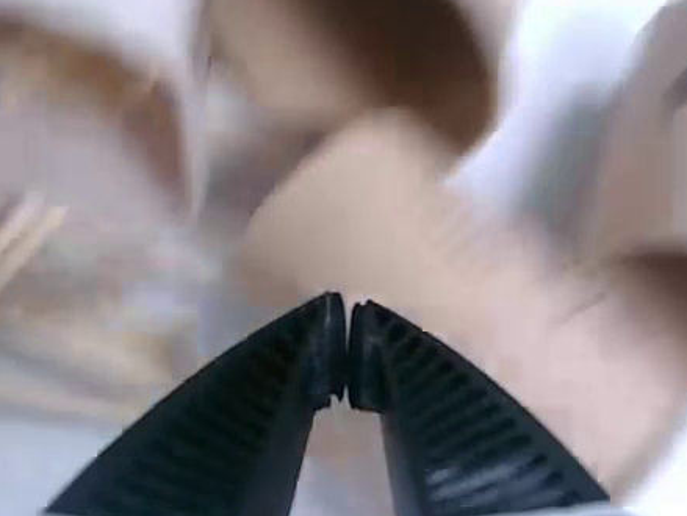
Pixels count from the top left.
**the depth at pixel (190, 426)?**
I'd estimate 9.8 centimetres.

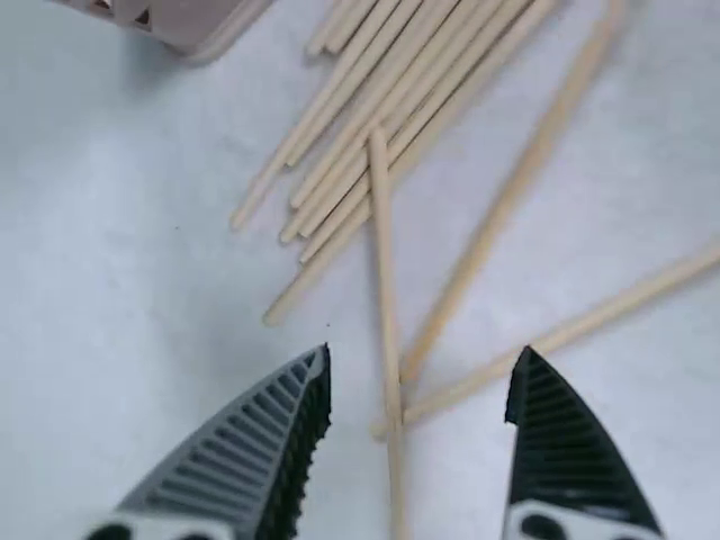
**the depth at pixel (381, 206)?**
I'd estimate 15.8 centimetres.

